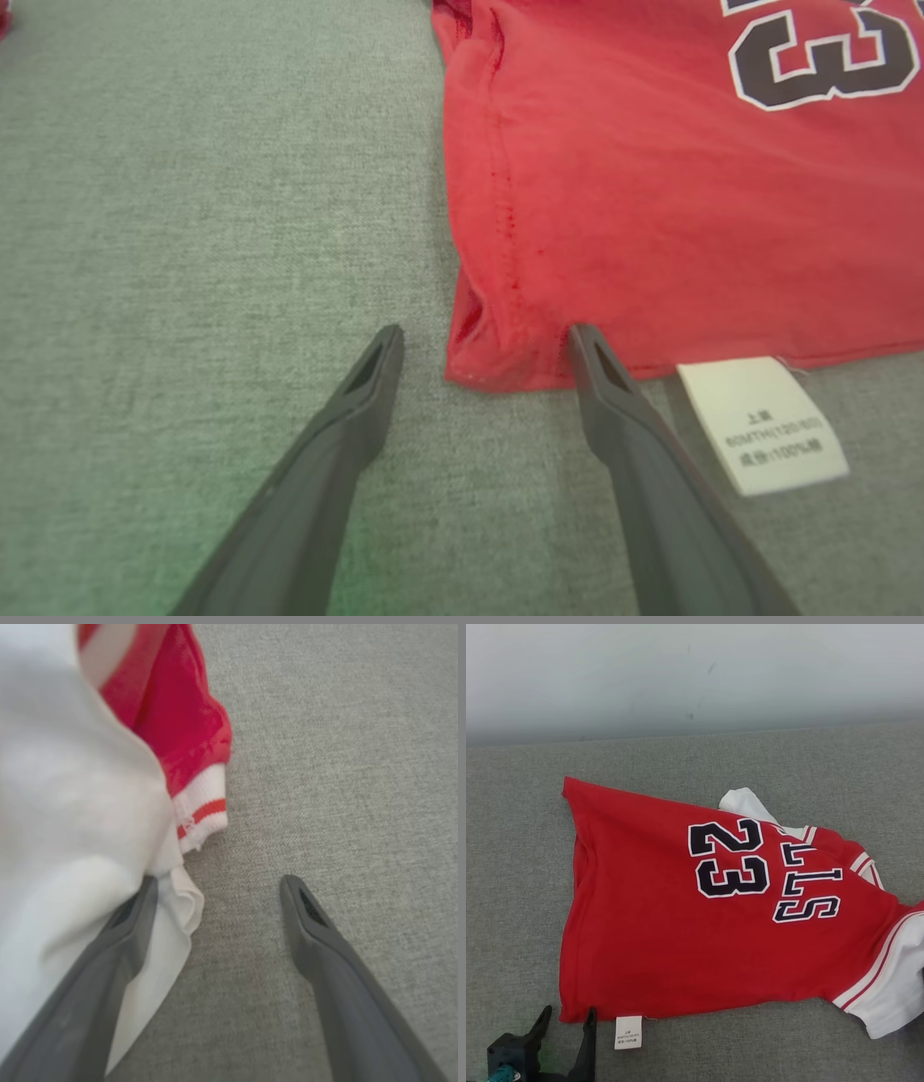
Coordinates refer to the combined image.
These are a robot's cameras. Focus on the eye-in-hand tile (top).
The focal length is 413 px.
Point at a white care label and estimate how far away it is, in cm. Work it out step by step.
Position in the image: (760, 423)
Edge pixels: (733, 359), (797, 487)
Size in the image = sqrt((797 - 733)^2 + (487 - 359)^2) = 143 px
Physical size ≈ 3.3 cm
Distance from the camera = focal length * physical size / size in the image = 413 * 3.3 / 143 = 9.5 cm
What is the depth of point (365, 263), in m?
0.113
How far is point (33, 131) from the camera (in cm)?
12.7
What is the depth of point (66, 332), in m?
0.094
